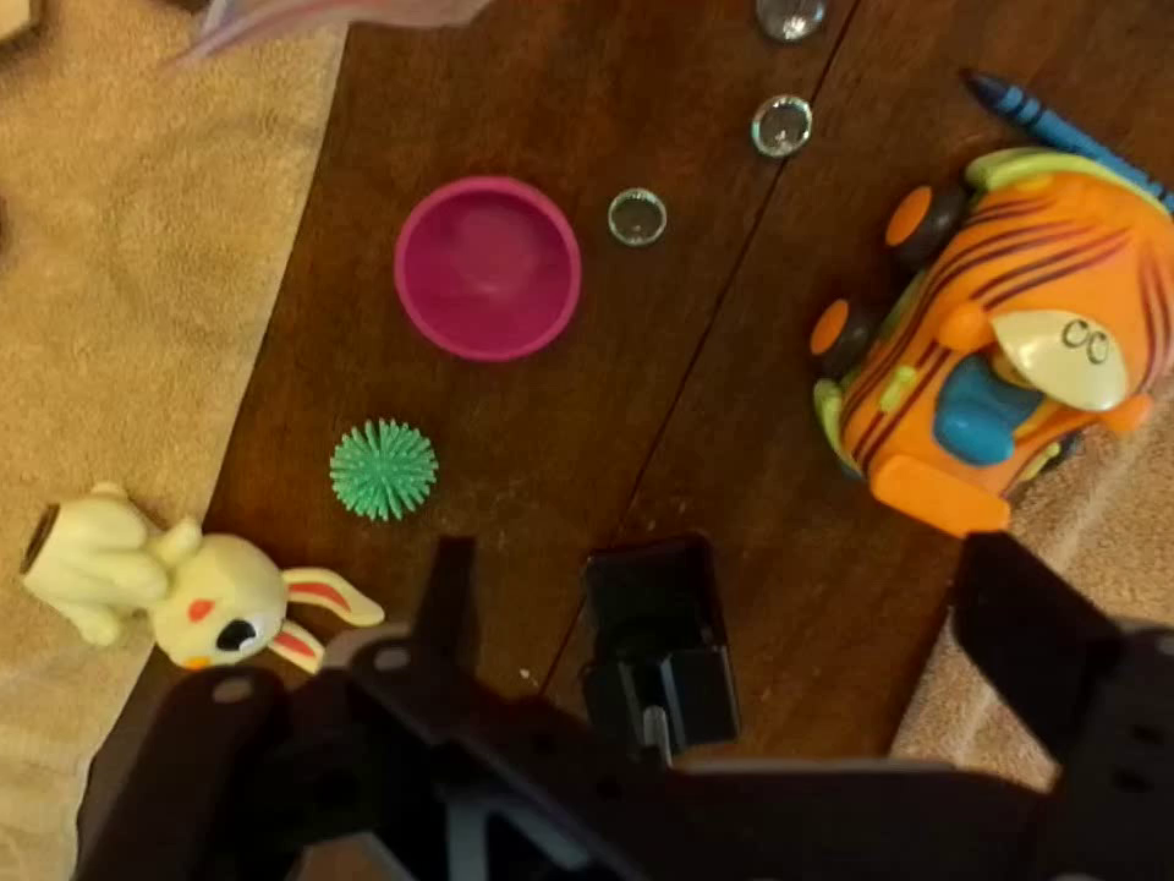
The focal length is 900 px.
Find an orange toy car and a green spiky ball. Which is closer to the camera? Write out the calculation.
Orange toy car: pixel (1014, 341), depth ≈ 25.8 cm
Green spiky ball: pixel (383, 471), depth ≈ 33.3 cm
Depths: 25.8 < 33.3
Answer: orange toy car
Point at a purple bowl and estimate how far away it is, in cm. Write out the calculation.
Position in the image: (487, 269)
Edges: (393, 269), (581, 269)
Size in the image = 581 − 393 = 188 px
Real size ≈ 6.0 cm
Distance from the camera = focal length × real size / size in the image = 900 × 6.0 / 188 = 28.7 cm
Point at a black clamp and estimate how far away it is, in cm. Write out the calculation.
Position in the image: (657, 650)
Edges: (589, 661), (726, 640)
Size in the image = √((726 − 589)² + (661 − 640)²) = 139 px
Real size ≈ 5.2 cm
Distance from the camera = focal length × real size / size in the image = 900 × 5.2 / 139 = 33.7 cm
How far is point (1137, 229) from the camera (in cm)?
25.5
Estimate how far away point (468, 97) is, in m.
0.291
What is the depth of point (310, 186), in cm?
30.7
